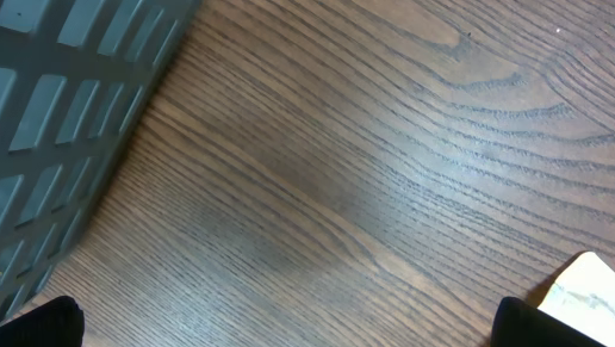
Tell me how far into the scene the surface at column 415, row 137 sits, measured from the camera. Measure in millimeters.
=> roughly 229 millimeters
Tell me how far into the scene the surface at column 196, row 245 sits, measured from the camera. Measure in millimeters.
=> roughly 240 millimeters
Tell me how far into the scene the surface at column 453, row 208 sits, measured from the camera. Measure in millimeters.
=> roughly 232 millimeters
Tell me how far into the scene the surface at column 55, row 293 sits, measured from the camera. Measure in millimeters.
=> roughly 248 millimeters
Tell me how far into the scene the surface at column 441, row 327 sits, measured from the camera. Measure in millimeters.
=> roughly 240 millimeters
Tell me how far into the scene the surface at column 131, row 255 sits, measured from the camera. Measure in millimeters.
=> roughly 243 millimeters
